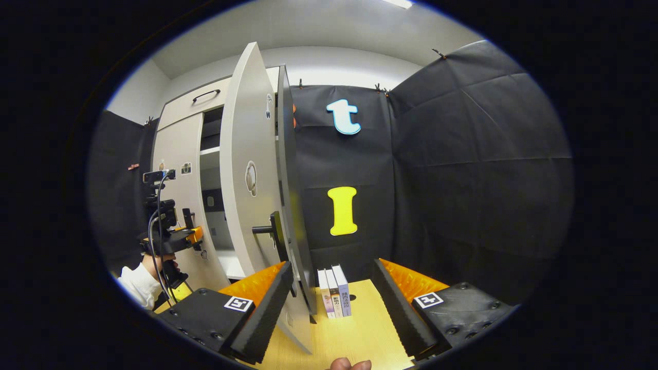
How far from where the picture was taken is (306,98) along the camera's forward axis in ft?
2.873

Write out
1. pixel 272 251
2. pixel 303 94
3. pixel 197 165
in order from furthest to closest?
pixel 303 94 > pixel 197 165 > pixel 272 251

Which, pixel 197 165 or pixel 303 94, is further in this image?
pixel 303 94

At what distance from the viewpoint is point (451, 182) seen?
58.6 cm

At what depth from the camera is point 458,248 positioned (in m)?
0.522

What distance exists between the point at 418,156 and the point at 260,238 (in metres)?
0.855

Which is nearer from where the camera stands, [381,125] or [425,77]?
[425,77]

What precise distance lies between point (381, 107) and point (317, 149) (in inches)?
23.13

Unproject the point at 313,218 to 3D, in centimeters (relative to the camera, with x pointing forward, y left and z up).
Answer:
(88.5, 8.9, -18.1)

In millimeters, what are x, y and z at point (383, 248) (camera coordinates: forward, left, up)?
(967, -349, -442)

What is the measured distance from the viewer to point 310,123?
0.876m

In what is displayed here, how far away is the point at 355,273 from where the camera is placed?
0.930 metres

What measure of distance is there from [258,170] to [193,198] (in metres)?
0.372

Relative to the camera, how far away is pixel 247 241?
158 millimetres

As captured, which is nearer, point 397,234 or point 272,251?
point 272,251

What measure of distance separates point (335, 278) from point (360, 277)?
0.530 m

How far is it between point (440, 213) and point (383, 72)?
4.276 feet

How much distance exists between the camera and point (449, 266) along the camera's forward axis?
55.7 cm

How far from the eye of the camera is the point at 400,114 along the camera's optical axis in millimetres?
878

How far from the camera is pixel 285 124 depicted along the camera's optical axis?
1.341 ft

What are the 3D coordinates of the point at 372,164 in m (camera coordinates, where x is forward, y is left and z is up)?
(0.956, -0.257, 0.166)

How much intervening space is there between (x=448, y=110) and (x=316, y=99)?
29.80 inches

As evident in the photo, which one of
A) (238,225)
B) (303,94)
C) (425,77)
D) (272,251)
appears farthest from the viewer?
(303,94)
